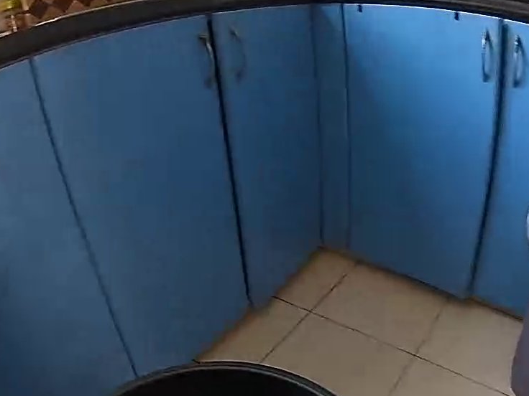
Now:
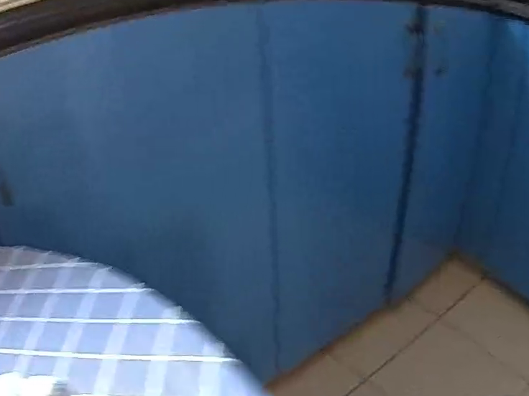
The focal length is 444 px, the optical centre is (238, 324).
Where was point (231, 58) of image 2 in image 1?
[10, 115]
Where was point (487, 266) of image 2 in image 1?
[356, 251]
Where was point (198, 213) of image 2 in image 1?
[10, 257]
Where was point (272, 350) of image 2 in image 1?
[131, 372]
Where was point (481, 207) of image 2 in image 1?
[336, 195]
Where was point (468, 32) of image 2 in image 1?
[275, 28]
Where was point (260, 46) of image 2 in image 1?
[36, 97]
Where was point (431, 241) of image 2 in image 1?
[287, 239]
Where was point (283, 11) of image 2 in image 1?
[53, 60]
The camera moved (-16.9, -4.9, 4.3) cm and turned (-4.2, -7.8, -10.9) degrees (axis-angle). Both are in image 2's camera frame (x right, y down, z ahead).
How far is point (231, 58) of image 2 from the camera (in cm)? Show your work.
In image 1: (10, 115)
Lens distortion: too large to triangulate
Depth: about 45.5 cm
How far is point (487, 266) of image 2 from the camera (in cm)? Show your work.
In image 1: (356, 251)
Lens distortion: too large to triangulate
Depth: about 113.3 cm
